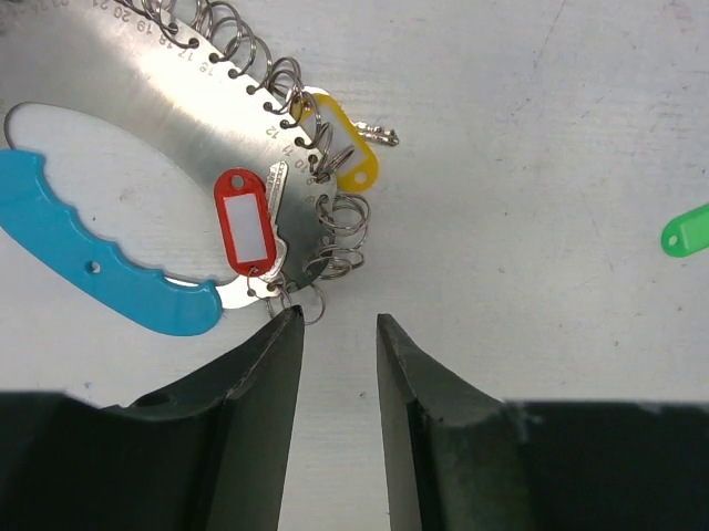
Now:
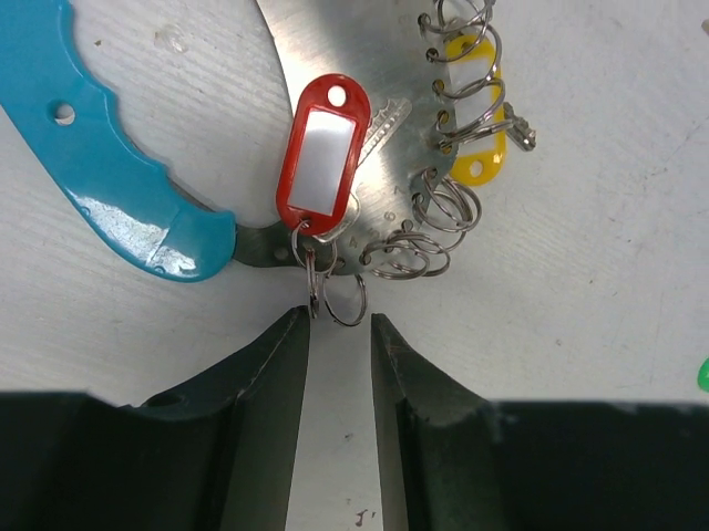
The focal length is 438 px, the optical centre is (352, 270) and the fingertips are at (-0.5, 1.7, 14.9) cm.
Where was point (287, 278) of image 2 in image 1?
[264, 305]
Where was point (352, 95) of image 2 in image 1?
[245, 177]
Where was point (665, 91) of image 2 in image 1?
[492, 43]
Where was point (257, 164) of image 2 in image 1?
[212, 243]
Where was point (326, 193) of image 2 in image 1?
[258, 245]
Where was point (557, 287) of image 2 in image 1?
[477, 229]
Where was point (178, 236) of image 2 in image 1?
[185, 307]
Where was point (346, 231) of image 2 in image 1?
[285, 262]
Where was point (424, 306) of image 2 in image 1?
[373, 286]
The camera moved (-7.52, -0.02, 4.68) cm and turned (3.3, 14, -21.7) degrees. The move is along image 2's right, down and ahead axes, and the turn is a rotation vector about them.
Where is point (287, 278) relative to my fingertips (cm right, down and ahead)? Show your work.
In image 1: (264, 305)
Lens distortion: small
With the camera's turn undone = (264, 305) rotated by (-3.3, -14, 21.7) degrees = (134, 274)
Shift in x = 134 - 287 = -153 px
Pixels from centre = 134 - 352 = -218 px
Depth = (focal length * move right - pixels from centre * move ahead) / shift = (438 * (-7.52) - (-218) * 4.68) / (-153) = (-3293.76 - (-1020.24)) / (-153) = -2273.52 / (-153) = 14.9 cm
Right of the camera = (x - centre x) * depth / focal length = (287 - 352) * 14.9 / 438 = -2.2 cm
Down from the camera = (y - centre y) * depth / focal length = (278 - 270) * 14.9 / 438 = 0.3 cm
Offset = (right, down, depth) - fingertips = (-2.2, 0.3, 14.9) - (-0.5, 1.7, 14.9) = (-1.7, -1.4, 0.0) cm
Between the fingers? maybe
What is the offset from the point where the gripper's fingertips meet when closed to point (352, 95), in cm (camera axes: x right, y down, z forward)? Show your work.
In image 1: (245, 177)
Lens distortion: small
With the camera's turn undone = (245, 177) rotated by (-3.3, -14, 21.7) degrees = (169, 140)
Shift in x = 169 - 352 = -183 px
Pixels from centre = 169 - 352 = -183 px
Depth = (focal length * move right - pixels from centre * move ahead) / shift = (438 * (-7.52) - (-183) * 4.68) / (-183) = (-3293.76 - (-856.44)) / (-183) = -2437.32 / (-183) = 13.3 cm
Right of the camera = (x - centre x) * depth / focal length = (352 - 352) * 13.3 / 438 = 0.0 cm
Down from the camera = (y - centre y) * depth / focal length = (95 - 270) * 13.3 / 438 = -5.3 cm
Offset = (right, down, depth) - fingertips = (0.0, -5.3, 13.3) - (-0.5, 1.7, 14.9) = (0.5, -7.0, -1.6) cm
Between the fingers? no
